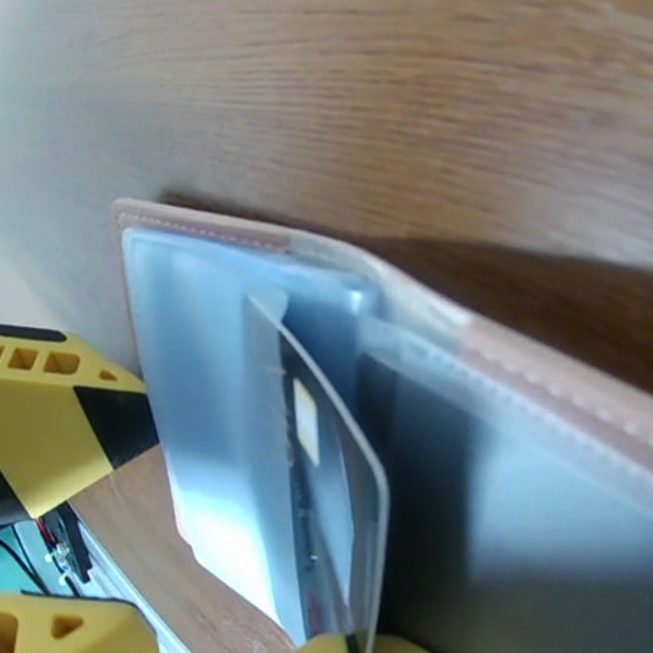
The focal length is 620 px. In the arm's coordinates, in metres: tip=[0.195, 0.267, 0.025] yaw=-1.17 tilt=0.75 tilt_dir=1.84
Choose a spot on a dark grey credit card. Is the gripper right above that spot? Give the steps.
Dark grey credit card: pixel (319, 478)
Spot straight below the gripper: (450, 598)
Offset right in the picture ≈ -0.013 m
Offset up in the picture ≈ 0.028 m
Picture right, in the arm's axes = (cos(yaw), sin(yaw)) = (cos(-1.17), sin(-1.17)) = (0.390, -0.921)
Picture up, in the arm's axes = (-sin(yaw), cos(yaw)) = (0.921, 0.390)
Move = offset right × picture right + offset up × picture up = -0.013 × (0.390, -0.921) + 0.028 × (0.921, 0.390) = (0.021, 0.023) m
Goal = tip + move = (0.195, 0.267) + (0.021, 0.023) = (0.216, 0.290) m
Distance to move = √(0.021² + 0.023²) = 0.031 m
Lined up (within 0.02 m)? 0.031 ≥ 0.02, so no
